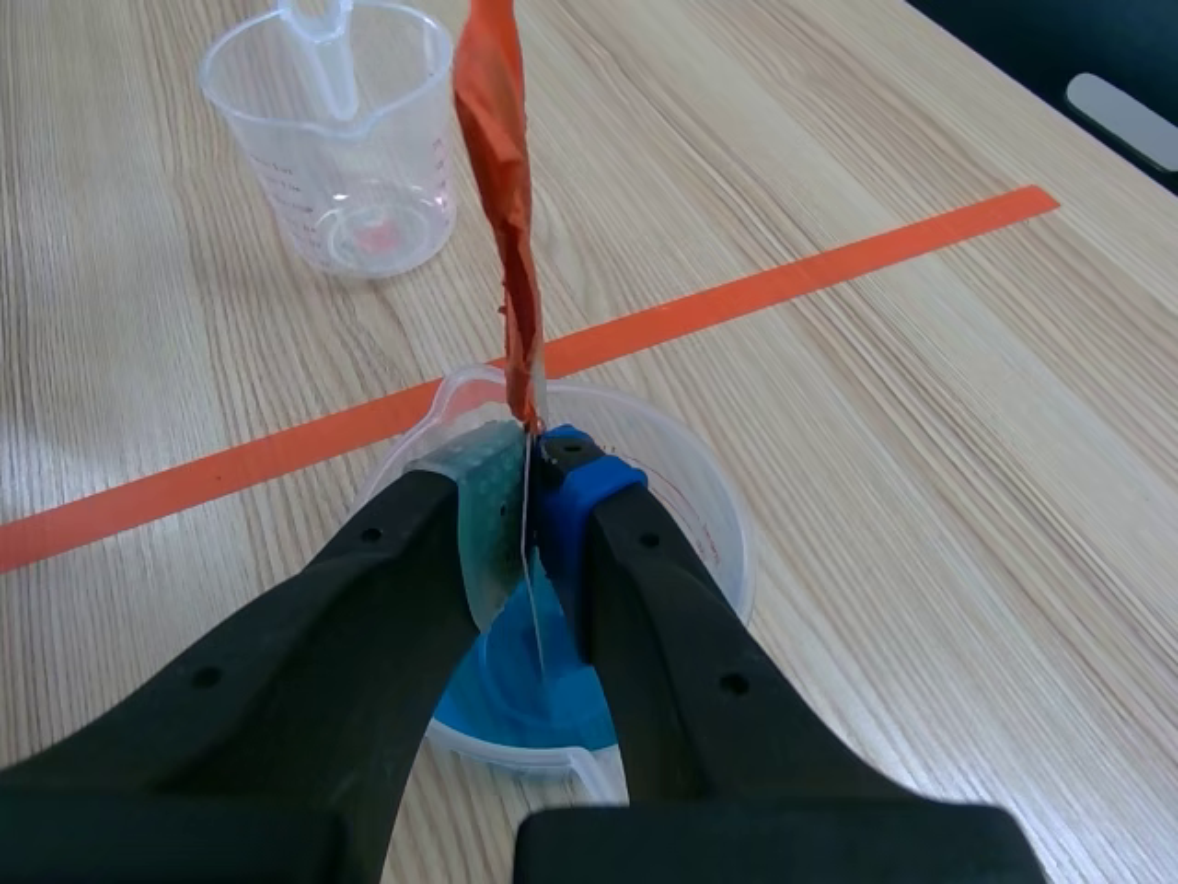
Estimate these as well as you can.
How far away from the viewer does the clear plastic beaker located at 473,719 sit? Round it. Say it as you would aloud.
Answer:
Twenty-one centimetres
